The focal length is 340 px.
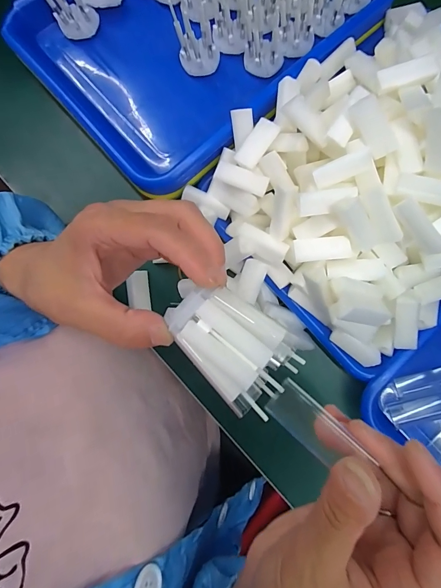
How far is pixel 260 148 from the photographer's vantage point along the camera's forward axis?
26.9 cm

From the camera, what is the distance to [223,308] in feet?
0.602

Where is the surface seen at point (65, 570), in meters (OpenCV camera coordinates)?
(-0.070, 0.128, 0.199)

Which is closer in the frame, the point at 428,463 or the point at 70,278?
the point at 428,463

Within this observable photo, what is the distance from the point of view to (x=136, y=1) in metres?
0.328

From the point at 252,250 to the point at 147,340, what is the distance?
12.2cm

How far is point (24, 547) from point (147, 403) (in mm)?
108

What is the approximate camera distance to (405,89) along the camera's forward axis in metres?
0.228

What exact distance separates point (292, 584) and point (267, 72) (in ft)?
1.202

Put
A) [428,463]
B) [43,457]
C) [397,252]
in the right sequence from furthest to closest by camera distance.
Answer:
1. [397,252]
2. [43,457]
3. [428,463]

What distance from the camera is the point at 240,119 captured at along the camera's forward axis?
26.9 centimetres

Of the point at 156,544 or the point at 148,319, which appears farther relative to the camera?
the point at 156,544

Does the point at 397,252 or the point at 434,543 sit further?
the point at 397,252

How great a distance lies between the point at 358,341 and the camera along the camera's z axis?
274 millimetres

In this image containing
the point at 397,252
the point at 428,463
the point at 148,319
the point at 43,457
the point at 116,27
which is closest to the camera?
the point at 428,463

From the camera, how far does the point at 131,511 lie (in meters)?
0.232

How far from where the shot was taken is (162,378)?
0.333 m

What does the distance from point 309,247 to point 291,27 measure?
0.736ft

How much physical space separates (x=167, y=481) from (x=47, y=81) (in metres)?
0.382

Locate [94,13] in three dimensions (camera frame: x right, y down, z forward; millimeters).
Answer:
(-126, -287, 319)

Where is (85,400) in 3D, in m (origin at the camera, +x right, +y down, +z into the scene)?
(-0.081, 0.062, 0.240)

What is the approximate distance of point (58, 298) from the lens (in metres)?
0.200

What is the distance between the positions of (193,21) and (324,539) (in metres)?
0.425
